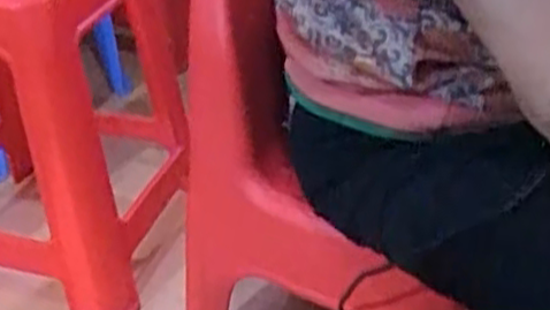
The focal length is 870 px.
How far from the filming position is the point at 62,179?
1.013 metres

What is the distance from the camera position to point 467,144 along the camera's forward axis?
704 millimetres

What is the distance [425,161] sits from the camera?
72.4 cm

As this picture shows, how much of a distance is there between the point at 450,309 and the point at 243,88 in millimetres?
279

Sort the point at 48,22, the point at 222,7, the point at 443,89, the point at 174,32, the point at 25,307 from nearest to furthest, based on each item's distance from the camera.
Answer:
the point at 443,89 → the point at 222,7 → the point at 48,22 → the point at 25,307 → the point at 174,32

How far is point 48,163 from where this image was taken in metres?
1.004

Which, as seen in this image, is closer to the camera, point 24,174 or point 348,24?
point 348,24

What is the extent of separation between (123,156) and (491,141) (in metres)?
0.797

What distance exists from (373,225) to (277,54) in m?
0.175

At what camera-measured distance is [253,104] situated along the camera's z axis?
837 mm

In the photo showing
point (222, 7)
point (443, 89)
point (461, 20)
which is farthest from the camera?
point (222, 7)

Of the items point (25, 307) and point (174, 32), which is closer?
point (25, 307)

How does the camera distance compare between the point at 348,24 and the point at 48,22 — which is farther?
the point at 48,22

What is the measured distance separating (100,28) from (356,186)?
2.645 ft

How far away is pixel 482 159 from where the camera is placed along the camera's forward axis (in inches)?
27.19

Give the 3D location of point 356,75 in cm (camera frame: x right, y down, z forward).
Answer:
(6.7, -6.5, 72.3)

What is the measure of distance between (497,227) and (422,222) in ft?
0.211

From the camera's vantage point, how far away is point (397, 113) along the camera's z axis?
749 millimetres

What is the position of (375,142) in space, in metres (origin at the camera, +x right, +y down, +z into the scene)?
(0.085, -0.011, 0.744)

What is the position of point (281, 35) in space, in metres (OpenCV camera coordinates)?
(0.005, -0.103, 0.752)

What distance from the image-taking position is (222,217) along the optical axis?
0.937 meters

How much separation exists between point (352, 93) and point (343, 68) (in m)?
0.031

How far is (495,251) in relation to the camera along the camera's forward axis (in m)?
0.726
